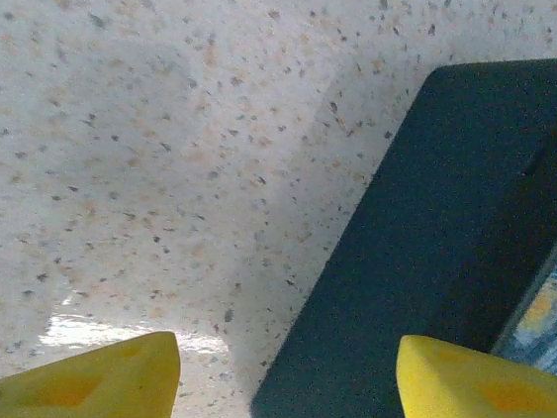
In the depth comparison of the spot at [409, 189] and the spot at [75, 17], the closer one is the spot at [75, 17].
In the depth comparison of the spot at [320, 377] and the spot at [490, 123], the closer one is the spot at [490, 123].
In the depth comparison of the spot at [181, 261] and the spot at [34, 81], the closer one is the spot at [34, 81].
